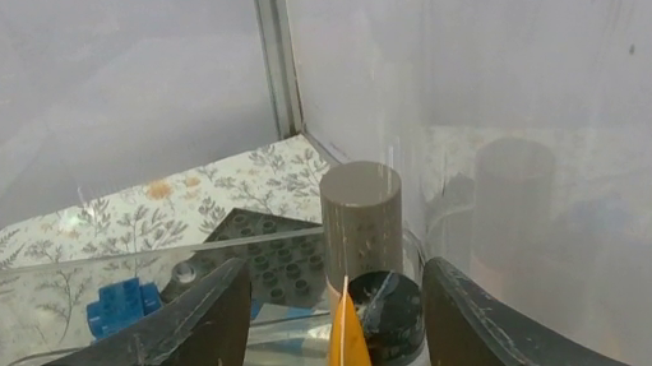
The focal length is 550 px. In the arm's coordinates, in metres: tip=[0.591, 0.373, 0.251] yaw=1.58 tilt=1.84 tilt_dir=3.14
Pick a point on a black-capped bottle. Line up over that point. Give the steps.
Black-capped bottle: pixel (389, 316)
Where the gripper would land: (341, 327)
Error right in the picture ≈ 0.015 m
Error up in the picture ≈ 0.020 m
Picture right, in the arm's axes = (cos(yaw), sin(yaw)) = (cos(1.58), sin(1.58)) = (-0.009, 1.000)
Picture up, in the arm's axes = (-sin(yaw), cos(yaw)) = (-1.000, -0.009)
Move = error right × picture right + error up × picture up = 0.015 × (-0.009, 1.000) + 0.020 × (-1.000, -0.009) = (-0.020, 0.015) m
Target = tip + move = (0.591, 0.373) + (-0.020, 0.015) = (0.571, 0.388) m
Distance to move = √((-0.020)² + 0.015²) = 0.025 m
Already lined up (within 0.02 m)? 0.025 ≥ 0.02, so no
